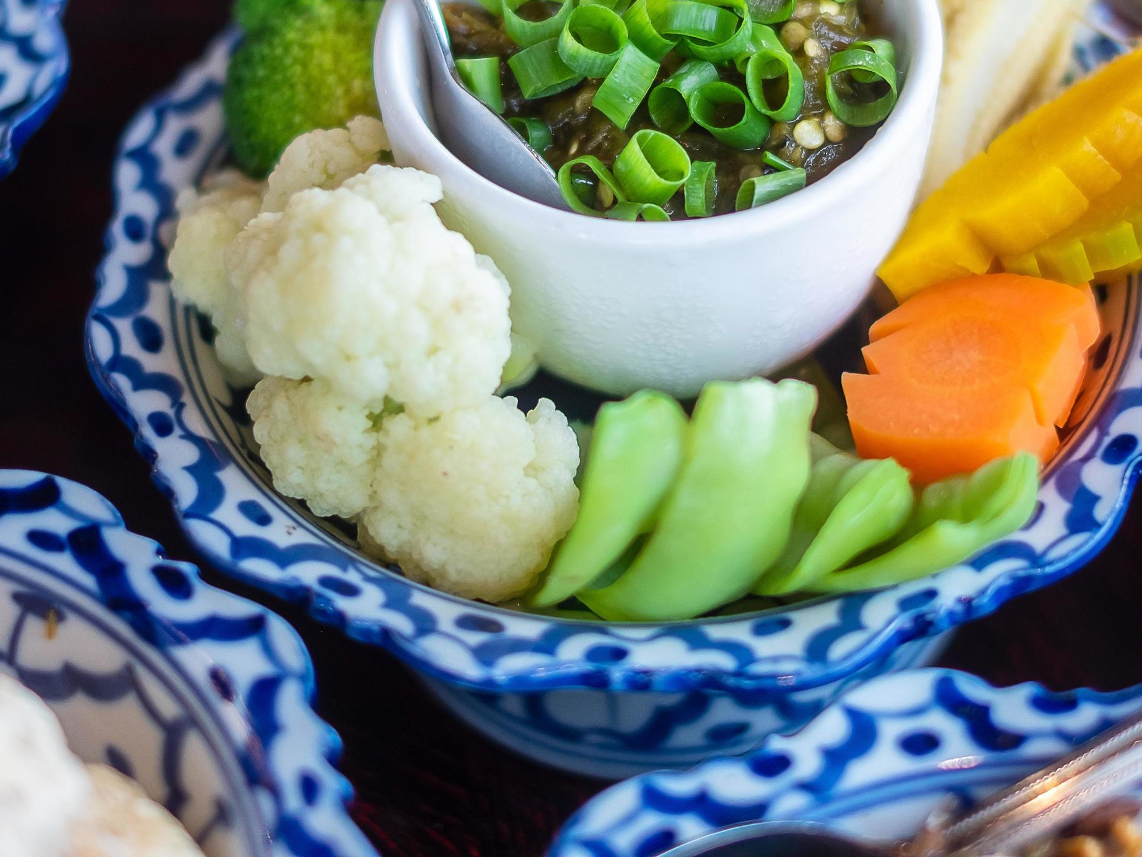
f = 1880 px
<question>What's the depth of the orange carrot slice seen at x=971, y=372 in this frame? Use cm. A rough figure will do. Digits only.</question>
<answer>26</answer>
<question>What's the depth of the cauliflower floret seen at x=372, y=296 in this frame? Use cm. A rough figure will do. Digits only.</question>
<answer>25</answer>
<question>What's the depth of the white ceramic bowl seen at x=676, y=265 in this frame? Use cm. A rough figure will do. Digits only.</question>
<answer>25</answer>
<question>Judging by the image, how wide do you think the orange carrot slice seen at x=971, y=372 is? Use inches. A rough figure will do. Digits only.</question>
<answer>1</answer>
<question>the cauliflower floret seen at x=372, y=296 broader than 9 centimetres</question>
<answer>No.</answer>
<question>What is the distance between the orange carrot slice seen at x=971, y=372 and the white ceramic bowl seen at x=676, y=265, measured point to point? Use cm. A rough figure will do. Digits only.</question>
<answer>5</answer>
